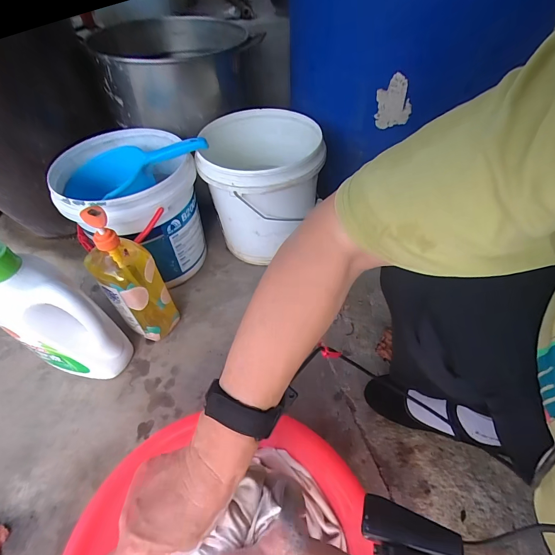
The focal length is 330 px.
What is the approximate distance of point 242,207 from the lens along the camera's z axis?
65.0 cm

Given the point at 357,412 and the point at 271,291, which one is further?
the point at 357,412

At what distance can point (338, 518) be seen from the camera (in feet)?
1.450

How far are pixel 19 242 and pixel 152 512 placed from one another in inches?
36.43

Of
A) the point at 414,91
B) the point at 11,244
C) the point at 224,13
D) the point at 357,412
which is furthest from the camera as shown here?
the point at 224,13

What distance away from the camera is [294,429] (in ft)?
1.481

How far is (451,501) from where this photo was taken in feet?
1.604

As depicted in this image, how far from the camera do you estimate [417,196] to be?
0.201 m

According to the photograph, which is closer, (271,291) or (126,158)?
(271,291)

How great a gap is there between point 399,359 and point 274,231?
14.73 inches

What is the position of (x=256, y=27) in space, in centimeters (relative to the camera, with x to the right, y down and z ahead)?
(-6.3, -75.3, 99.5)

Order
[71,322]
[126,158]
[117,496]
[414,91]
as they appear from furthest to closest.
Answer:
[414,91] > [126,158] > [71,322] > [117,496]

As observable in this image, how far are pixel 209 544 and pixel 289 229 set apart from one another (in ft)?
1.815

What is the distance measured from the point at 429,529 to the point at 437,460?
336 mm

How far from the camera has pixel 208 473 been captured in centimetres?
27.2

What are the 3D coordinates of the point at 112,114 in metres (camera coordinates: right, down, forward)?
(-0.411, -0.406, 0.822)

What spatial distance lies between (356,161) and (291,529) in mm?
734

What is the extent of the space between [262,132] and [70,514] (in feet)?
2.680

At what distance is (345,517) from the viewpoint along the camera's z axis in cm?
43.4

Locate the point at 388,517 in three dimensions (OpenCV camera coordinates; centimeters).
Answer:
(8.5, 18.3, 25.2)

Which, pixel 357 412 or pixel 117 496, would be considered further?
pixel 357 412

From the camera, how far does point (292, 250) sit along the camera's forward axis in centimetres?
27.1

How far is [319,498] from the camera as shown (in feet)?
1.500
